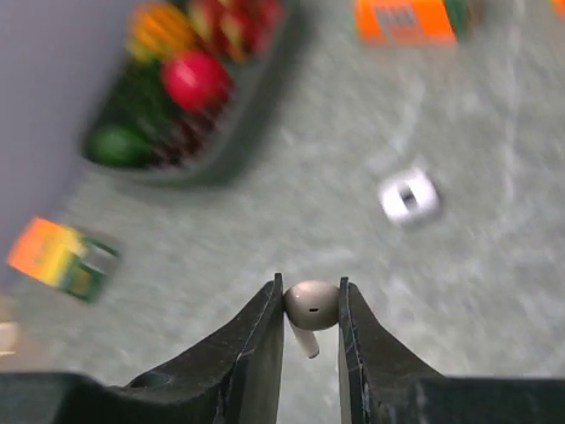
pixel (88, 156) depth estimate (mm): 689
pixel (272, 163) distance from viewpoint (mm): 615
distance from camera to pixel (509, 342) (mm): 380
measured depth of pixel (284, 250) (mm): 538
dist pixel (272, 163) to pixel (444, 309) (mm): 294
